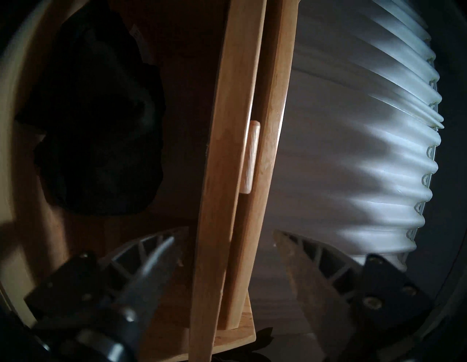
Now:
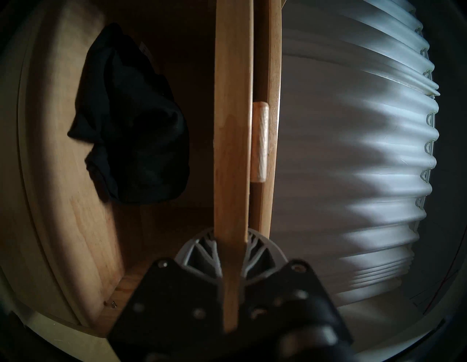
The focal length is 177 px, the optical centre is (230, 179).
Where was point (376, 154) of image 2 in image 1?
[373, 182]
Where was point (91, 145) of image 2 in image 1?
[43, 134]
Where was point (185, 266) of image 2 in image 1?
on the gripper
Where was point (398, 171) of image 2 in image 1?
[393, 200]
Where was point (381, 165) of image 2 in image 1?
[376, 193]
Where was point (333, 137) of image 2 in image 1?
[331, 159]
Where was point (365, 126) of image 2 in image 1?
[365, 152]
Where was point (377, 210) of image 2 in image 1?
[367, 238]
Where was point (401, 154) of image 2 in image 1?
[398, 184]
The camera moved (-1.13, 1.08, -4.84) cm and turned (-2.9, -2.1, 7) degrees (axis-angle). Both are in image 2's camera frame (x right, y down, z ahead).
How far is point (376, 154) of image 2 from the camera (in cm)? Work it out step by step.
In image 1: (373, 182)
Lens distortion: too large to triangulate
Estimated depth ≈ 114.8 cm
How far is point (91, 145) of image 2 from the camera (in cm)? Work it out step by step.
In image 1: (43, 134)
Lens distortion: too large to triangulate
Estimated depth ≈ 17.5 cm
